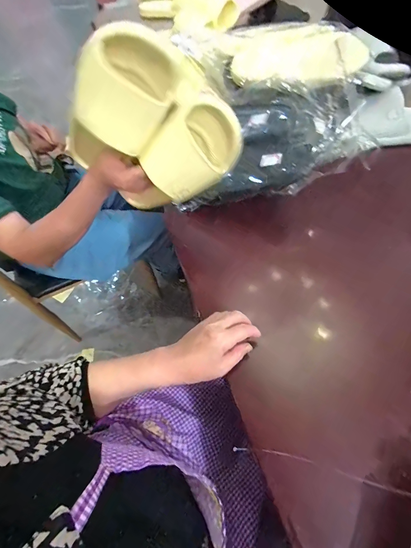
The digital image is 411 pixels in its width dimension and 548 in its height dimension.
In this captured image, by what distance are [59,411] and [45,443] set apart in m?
0.048

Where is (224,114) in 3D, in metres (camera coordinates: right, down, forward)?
(0.024, -0.200, 0.360)

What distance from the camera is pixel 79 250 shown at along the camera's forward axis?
2.998 ft

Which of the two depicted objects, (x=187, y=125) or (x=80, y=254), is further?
(x=80, y=254)

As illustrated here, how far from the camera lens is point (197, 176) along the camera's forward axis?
414 millimetres

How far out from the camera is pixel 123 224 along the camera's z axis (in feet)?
2.990

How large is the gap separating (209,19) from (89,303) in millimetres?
1125

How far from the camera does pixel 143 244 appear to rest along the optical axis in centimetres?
92.7

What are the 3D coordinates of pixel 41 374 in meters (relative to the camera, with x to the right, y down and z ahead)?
(-0.200, 0.123, 0.351)

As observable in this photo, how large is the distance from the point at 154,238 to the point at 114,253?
140 millimetres

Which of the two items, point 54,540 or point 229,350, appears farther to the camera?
point 229,350

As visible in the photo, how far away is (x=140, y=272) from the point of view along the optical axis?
4.490ft

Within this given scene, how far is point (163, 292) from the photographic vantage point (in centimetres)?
135.5

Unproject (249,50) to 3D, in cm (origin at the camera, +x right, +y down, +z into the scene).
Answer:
(8.8, -44.4, 57.0)

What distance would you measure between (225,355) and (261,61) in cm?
55.4

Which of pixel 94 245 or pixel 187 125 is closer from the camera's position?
pixel 187 125

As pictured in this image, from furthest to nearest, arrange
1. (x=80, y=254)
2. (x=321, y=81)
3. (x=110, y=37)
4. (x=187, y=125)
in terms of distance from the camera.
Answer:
1. (x=80, y=254)
2. (x=321, y=81)
3. (x=187, y=125)
4. (x=110, y=37)

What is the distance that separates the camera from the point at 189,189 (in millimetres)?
426

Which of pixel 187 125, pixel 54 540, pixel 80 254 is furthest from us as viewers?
pixel 80 254

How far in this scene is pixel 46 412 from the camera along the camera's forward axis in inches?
9.82

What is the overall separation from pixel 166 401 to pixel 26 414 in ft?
1.146

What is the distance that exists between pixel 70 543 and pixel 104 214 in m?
0.858

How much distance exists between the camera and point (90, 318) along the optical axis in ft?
4.270
